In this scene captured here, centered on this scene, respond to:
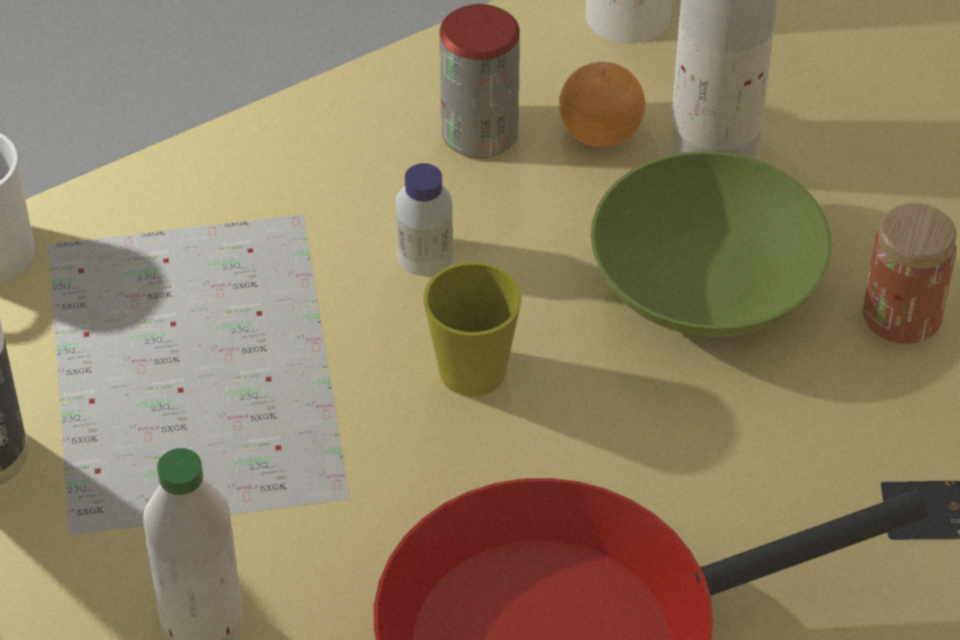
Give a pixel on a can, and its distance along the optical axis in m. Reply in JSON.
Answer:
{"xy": [479, 80], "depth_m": 2.081}

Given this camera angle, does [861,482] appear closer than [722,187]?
Yes

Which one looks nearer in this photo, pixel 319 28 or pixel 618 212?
pixel 618 212

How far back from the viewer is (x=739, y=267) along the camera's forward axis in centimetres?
206.9

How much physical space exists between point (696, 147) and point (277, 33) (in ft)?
4.35

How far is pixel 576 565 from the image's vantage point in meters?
1.88

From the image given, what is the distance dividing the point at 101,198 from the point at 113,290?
0.342ft

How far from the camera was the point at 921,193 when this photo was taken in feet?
6.98

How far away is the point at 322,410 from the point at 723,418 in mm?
310

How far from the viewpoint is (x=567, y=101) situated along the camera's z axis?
2.13 meters

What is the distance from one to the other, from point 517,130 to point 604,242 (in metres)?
0.16

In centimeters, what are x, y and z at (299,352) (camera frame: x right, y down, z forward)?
(-14.2, 2.6, 201.5)

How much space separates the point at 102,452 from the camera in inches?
76.77

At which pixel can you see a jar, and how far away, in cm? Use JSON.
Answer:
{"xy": [910, 273], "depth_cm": 195.4}

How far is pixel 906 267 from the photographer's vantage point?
195.5 centimetres

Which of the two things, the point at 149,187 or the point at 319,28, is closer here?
the point at 149,187

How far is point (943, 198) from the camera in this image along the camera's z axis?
212.5 cm

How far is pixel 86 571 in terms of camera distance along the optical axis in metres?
1.88

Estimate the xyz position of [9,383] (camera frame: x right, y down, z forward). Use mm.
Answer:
(-346, 47, 1876)
